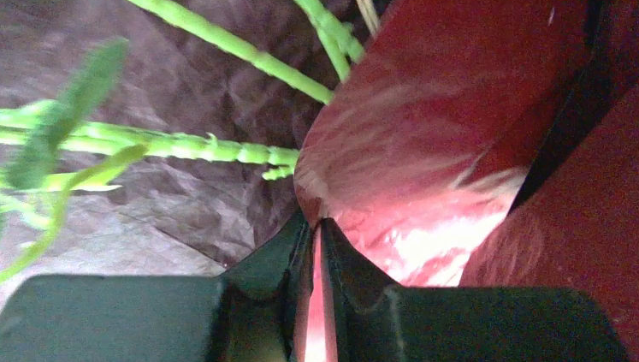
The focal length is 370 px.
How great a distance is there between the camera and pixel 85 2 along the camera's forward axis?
0.285 feet

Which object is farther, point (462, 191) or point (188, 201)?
point (462, 191)

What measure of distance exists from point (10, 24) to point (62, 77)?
15mm

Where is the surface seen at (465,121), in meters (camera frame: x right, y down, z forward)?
(0.058, -0.024, 0.148)

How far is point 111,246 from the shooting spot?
12.7 cm

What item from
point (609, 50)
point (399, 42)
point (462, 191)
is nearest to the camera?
point (399, 42)

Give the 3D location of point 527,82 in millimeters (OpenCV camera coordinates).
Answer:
(82, -39, 145)

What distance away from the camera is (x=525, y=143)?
16.4 cm

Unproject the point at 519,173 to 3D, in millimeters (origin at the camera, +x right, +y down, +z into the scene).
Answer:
(93, -4, 172)

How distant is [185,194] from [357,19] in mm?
82

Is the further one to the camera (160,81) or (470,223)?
(470,223)

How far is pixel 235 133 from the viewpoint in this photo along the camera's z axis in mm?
122

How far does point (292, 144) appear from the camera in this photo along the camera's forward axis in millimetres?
133

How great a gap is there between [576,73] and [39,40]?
18.3 centimetres

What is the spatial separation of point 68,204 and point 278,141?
6.7 cm

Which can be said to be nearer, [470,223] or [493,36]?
[493,36]

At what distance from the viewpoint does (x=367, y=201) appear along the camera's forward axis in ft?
0.51

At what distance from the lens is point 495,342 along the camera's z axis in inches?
1.25

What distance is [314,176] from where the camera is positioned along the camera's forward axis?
13.3 cm

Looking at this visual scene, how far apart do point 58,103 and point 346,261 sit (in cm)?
8.6

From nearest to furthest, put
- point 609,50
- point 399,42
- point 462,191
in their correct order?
point 399,42 → point 609,50 → point 462,191

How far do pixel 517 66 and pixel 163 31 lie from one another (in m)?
0.12

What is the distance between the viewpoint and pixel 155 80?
0.338ft
